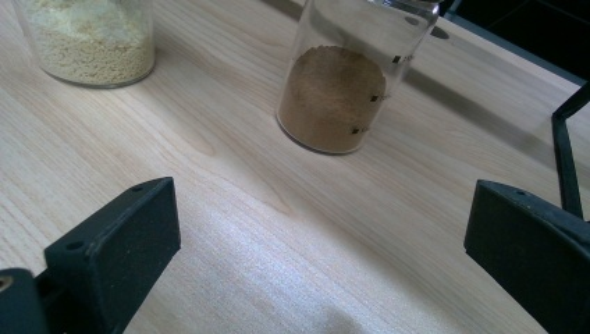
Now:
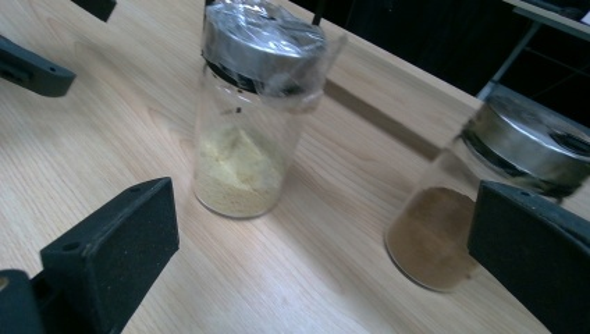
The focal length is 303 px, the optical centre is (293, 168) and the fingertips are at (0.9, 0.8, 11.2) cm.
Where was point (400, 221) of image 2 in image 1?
[286, 88]
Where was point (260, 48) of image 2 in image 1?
out of view
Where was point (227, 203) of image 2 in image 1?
[70, 64]
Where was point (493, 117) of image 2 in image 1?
out of view
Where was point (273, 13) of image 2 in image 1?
out of view
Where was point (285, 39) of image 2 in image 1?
out of view
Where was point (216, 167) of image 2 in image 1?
[41, 13]
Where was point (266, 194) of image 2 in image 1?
[118, 50]
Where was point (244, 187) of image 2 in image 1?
[81, 36]
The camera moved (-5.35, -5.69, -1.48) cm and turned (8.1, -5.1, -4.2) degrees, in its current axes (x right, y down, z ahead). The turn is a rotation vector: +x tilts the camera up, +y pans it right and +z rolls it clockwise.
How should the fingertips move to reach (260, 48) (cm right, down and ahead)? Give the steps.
Same point in image 1: out of view, so can't triangulate
Depth by eye ≈ 11.8 cm
Right of the camera = (x - centre x) * depth / focal length = (260 - 293) * 11.8 / 303 = -1.3 cm
Down from the camera = (y - centre y) * depth / focal length = (48 - 168) * 11.8 / 303 = -4.7 cm
From the fingertips = (right, down, depth) - fingertips = (-1.3, -4.7, 11.8) - (0.9, 0.8, 11.2) = (-2.2, -5.5, 0.6) cm
Between the fingers? no
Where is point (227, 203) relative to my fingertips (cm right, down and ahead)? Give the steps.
Same point in image 1: (70, 64)
Lens distortion: small
With the camera's turn undone = (70, 64) rotated by (-8.1, 5.1, 4.2) degrees = (122, 101)
Disparity in x = 122 - 227 = -105 px
Pixels from centre = 122 - 293 = -171 px
Depth = (focal length * move right - pixels from centre * move ahead) / disparity = (303 * (-5.35) - (-171) * (-1.48)) / (-105) = (-1621.05 - 253.08) / (-105) = -1874.13 / (-105) = 17.8 cm
Right of the camera = (x - centre x) * depth / focal length = (227 - 293) * 17.8 / 303 = -3.9 cm
Down from the camera = (y - centre y) * depth / focal length = (203 - 168) * 17.8 / 303 = 2.1 cm
From the fingertips = (right, down, depth) - fingertips = (-3.9, 2.1, 17.8) - (0.9, 0.8, 11.2) = (-4.8, 1.3, 6.6) cm
Between the fingers? no
